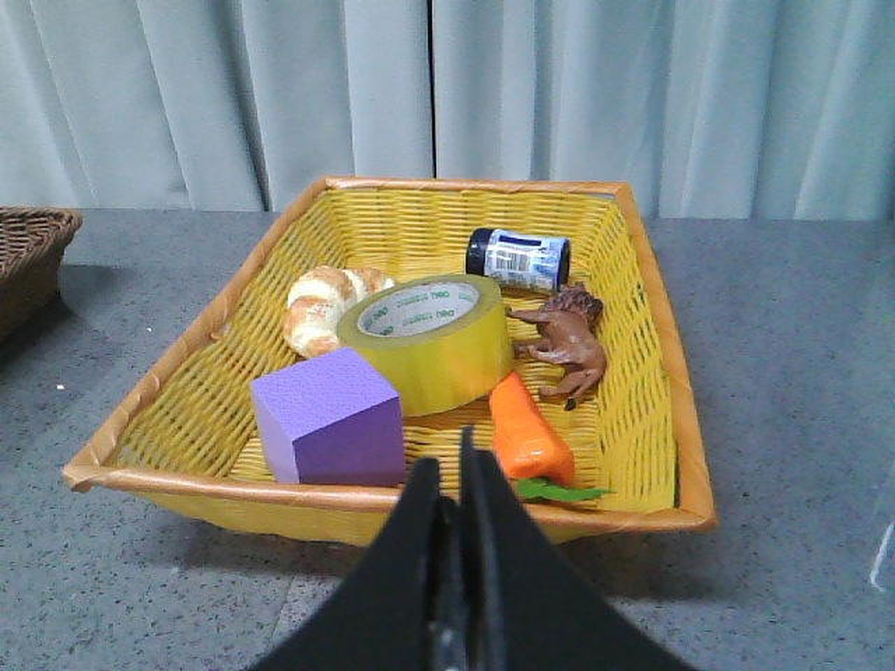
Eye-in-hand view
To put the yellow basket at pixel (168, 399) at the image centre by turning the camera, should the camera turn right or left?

left

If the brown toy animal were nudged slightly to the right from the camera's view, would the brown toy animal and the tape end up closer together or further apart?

further apart

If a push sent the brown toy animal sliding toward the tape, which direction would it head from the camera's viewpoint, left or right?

left

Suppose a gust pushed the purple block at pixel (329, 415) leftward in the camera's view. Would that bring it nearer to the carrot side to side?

no

